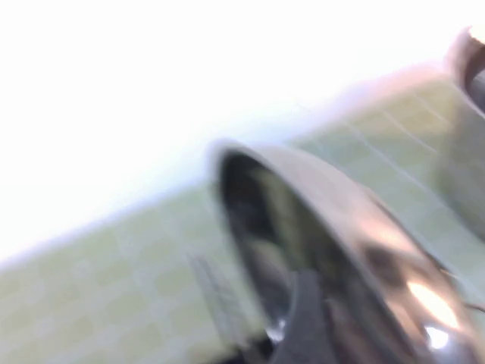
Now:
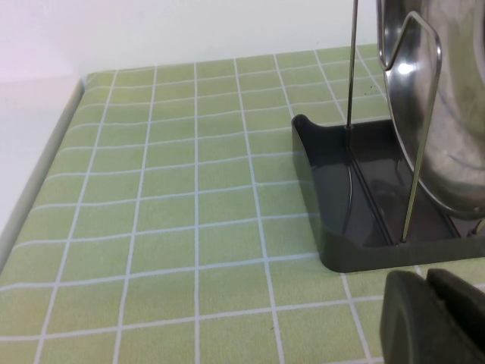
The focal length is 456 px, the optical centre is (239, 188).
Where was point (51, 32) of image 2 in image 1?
out of view
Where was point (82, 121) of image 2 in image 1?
out of view
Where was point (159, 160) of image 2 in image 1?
out of view
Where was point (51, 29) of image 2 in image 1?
out of view
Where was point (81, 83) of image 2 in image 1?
out of view
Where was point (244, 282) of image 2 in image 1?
out of view
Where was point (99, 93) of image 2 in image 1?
out of view
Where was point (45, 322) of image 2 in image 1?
out of view
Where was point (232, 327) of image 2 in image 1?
out of view
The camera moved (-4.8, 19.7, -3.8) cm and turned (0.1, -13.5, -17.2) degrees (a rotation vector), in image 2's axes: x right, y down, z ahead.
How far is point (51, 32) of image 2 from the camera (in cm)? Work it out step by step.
In image 1: out of view, so can't triangulate
Depth ~ 58.3 cm
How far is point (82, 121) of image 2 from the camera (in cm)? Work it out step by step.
In image 1: out of view, so can't triangulate
Depth ~ 51.4 cm
